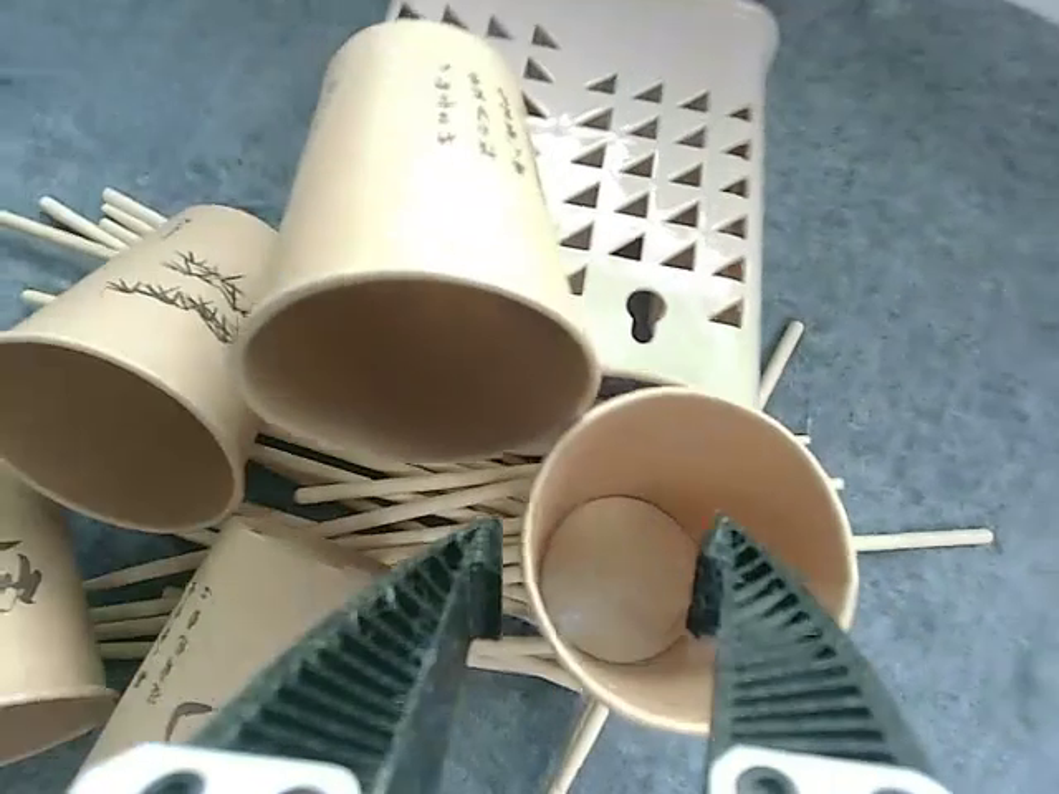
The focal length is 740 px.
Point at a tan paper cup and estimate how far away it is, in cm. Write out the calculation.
Position in the image: (126, 420)
Edges: (116, 524), (141, 242)
Apparent span = √((141 − 116)² + (524 − 242)²) = 283 px
True span ≈ 8.2 cm
Distance = focal length × true span / apparent span = 740 × 8.2 / 283 = 21.4 cm
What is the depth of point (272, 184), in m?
0.31
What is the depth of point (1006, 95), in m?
0.35
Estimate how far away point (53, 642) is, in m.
0.20
